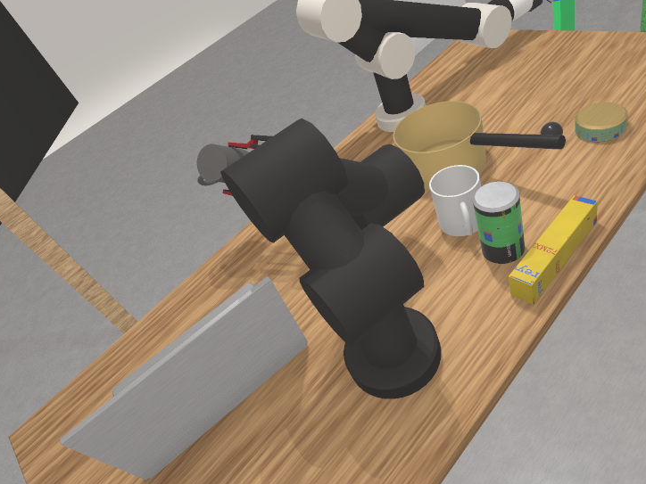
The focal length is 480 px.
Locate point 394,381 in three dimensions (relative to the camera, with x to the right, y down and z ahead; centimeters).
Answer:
(9.7, 18.7, 64.4)

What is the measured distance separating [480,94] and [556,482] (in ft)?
3.324

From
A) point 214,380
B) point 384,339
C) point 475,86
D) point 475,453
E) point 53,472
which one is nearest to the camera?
point 384,339

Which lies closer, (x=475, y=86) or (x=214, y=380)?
(x=214, y=380)

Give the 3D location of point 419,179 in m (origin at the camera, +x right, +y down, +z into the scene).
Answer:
(0.151, -0.097, 0.746)

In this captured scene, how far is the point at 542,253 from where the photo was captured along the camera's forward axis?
69.2cm

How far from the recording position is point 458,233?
829 mm

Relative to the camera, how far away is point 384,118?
44.42 inches

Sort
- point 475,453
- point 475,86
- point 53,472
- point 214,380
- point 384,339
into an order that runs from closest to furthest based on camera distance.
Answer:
point 384,339 → point 214,380 → point 53,472 → point 475,86 → point 475,453

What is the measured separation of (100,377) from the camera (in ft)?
2.958

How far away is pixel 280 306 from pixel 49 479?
1.599ft

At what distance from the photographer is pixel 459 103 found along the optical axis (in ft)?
3.146

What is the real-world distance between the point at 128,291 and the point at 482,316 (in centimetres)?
218.7

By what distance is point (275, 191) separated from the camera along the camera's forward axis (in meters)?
0.539

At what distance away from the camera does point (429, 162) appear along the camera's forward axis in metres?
0.891

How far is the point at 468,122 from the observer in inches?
38.24

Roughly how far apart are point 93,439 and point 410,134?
78.2cm

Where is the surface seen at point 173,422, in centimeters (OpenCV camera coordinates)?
(-20.7, 25.0, 66.9)

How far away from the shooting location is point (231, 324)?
633mm

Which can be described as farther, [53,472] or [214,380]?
[53,472]

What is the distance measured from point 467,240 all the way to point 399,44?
1.518 feet

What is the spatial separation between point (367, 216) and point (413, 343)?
198mm

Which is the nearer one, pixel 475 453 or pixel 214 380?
pixel 214 380
